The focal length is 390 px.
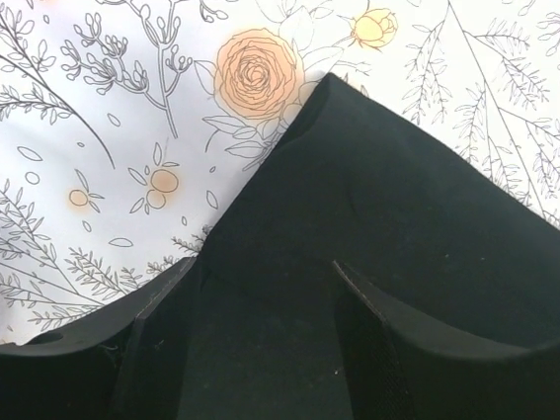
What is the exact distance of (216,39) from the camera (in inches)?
6.66

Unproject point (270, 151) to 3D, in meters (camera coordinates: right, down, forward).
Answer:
(-0.005, -0.028, 0.185)

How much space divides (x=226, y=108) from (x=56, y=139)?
0.079 m

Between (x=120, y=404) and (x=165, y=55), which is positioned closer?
(x=120, y=404)

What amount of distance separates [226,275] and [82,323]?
0.117 metres

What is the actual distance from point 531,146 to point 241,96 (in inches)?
5.71

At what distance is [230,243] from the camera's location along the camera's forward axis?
19.4 cm

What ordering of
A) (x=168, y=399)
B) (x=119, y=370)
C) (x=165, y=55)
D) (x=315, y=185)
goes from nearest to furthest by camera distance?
1. (x=119, y=370)
2. (x=168, y=399)
3. (x=165, y=55)
4. (x=315, y=185)

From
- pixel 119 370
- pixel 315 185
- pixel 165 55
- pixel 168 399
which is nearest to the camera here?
pixel 119 370

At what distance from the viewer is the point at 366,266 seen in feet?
0.669

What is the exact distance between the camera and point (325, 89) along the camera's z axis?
17.8 cm

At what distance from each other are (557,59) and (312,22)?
116mm

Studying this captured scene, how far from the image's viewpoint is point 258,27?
170 mm

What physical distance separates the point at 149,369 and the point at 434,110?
0.542ft

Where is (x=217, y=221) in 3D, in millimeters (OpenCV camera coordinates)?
(-31, 6, 191)

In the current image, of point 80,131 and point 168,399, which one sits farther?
point 80,131

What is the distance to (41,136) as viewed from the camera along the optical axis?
172 mm

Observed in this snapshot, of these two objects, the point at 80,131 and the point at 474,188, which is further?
the point at 474,188

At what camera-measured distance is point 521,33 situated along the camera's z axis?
7.12 inches

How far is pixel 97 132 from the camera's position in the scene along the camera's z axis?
0.573 feet

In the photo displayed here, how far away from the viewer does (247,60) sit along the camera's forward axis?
0.173m

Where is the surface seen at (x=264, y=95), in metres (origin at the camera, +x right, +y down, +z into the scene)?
(-0.007, -0.052, 0.178)

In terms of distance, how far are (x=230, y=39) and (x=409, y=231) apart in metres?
0.126
